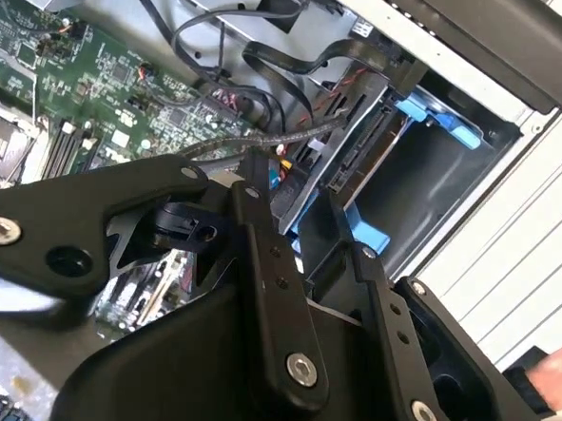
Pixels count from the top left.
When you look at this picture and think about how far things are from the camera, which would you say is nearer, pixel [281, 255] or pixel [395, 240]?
pixel [281, 255]
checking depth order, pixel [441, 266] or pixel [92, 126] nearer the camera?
pixel [92, 126]
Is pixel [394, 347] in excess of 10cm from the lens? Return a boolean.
false
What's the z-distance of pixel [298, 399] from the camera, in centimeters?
around 6.1cm
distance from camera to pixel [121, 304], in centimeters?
around 40.7cm
